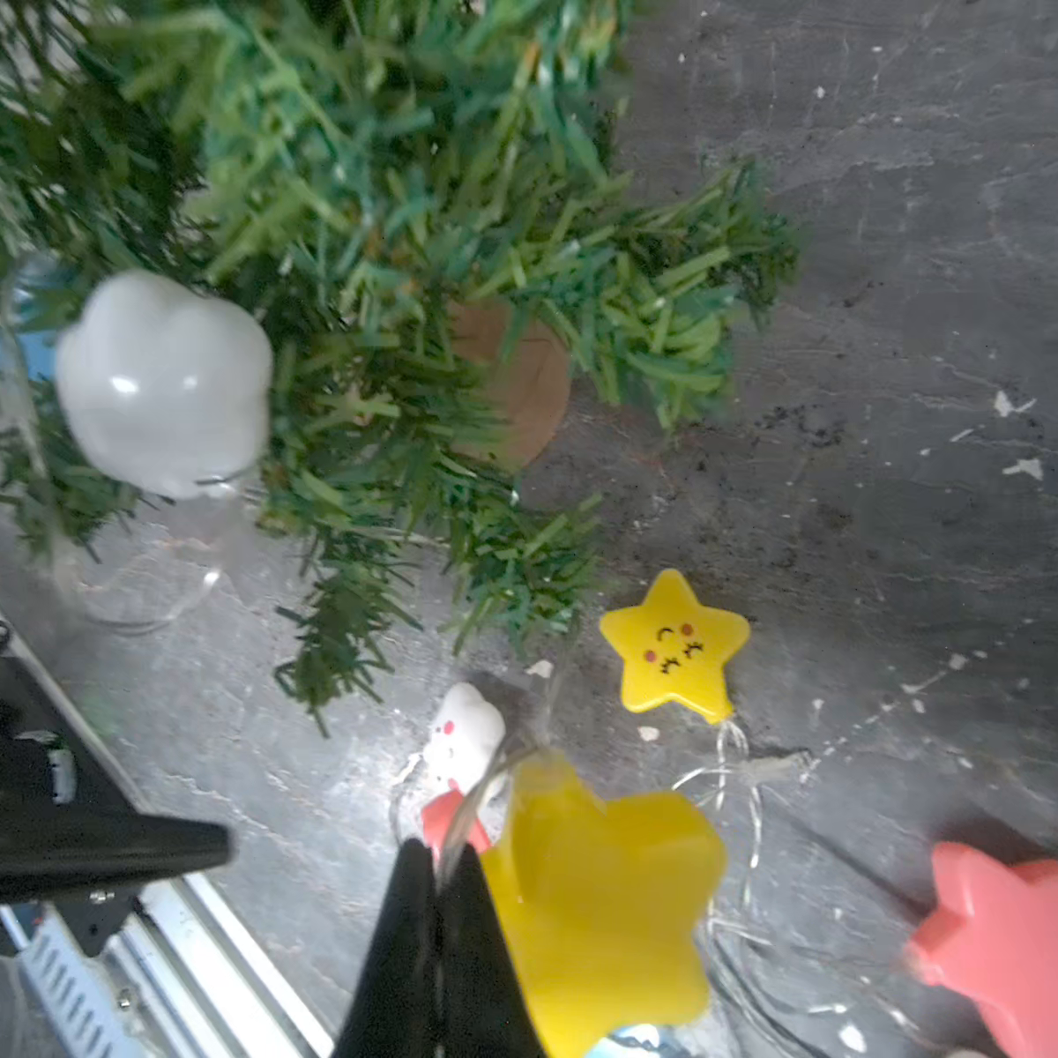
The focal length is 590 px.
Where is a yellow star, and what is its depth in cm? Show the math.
Position in the image: (676, 641)
Edge pixels: (657, 705), (685, 580)
Apparent size = √((685 - 657)² + (705 - 580)²) = 128 px
Actual size ≈ 4.9 cm
Depth = focal length · actual size / apparent size = 590 · 4.9 / 128 = 22.6 cm
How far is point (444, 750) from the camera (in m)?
0.286
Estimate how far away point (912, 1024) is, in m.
0.206
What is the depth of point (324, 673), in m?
0.179
